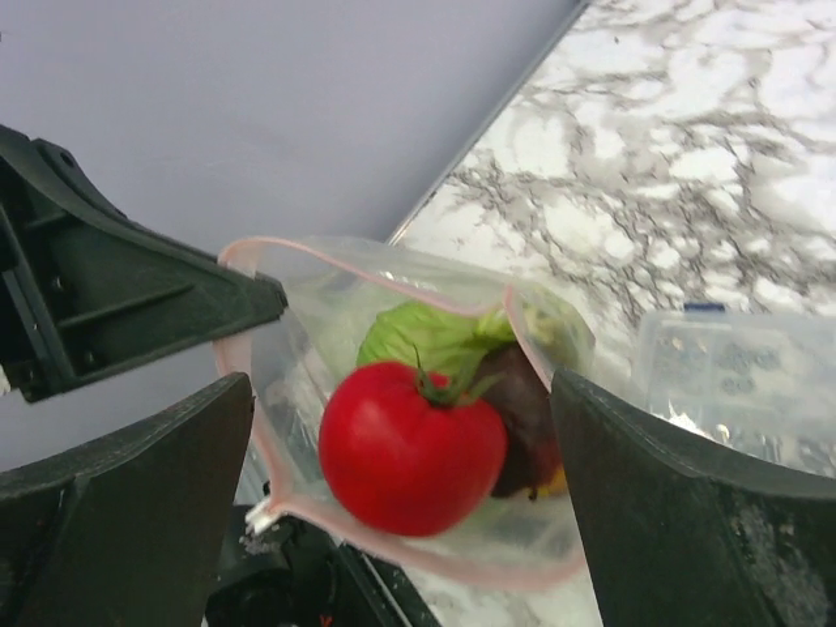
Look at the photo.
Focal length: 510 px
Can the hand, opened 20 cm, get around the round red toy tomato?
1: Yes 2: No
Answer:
1
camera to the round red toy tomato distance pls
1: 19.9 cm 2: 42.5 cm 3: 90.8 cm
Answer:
1
